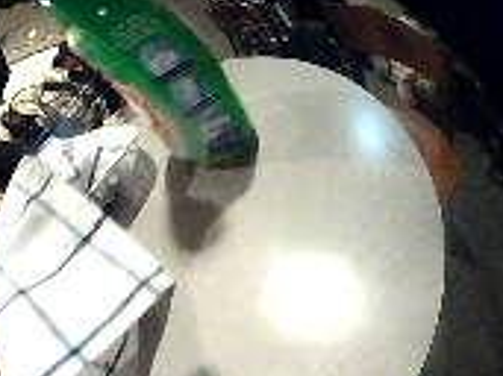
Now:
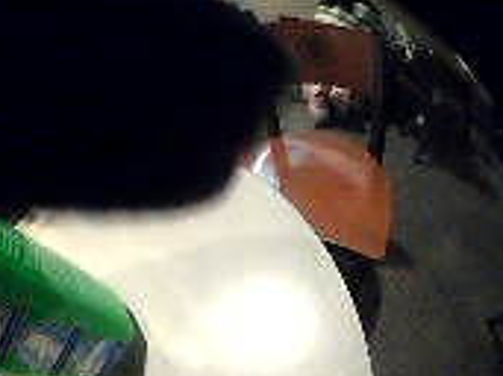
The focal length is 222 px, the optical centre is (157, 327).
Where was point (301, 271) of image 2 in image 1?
[368, 113]
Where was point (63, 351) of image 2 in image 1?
[208, 98]
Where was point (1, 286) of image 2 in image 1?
[190, 42]
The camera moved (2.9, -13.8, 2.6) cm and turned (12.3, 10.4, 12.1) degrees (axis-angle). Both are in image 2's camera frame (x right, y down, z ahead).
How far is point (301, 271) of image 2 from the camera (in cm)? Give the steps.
Match in image 1: (368, 113)
Lens distortion: too large to triangulate
Estimated depth ≈ 10.1 cm
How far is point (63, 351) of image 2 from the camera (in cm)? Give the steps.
Match in image 1: (208, 98)
Lens distortion: too large to triangulate
Estimated depth ≈ 10.3 cm
